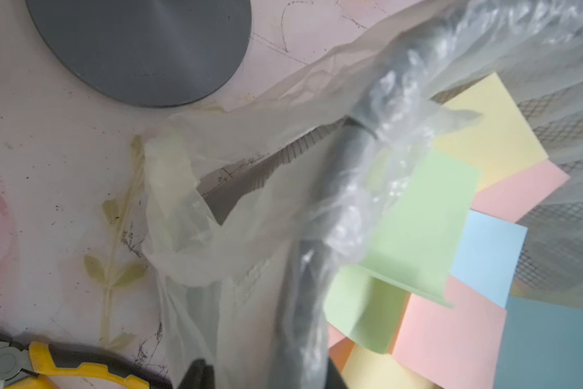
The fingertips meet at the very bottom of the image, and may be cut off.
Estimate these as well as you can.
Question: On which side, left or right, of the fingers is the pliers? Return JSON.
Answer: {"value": "left"}

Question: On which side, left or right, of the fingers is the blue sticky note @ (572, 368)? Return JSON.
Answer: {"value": "right"}

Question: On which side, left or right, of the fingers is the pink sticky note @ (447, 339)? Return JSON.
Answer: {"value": "right"}

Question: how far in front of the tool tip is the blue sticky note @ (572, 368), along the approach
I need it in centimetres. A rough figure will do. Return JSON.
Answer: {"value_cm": 6}

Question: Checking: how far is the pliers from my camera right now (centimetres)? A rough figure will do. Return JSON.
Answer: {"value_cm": 25}

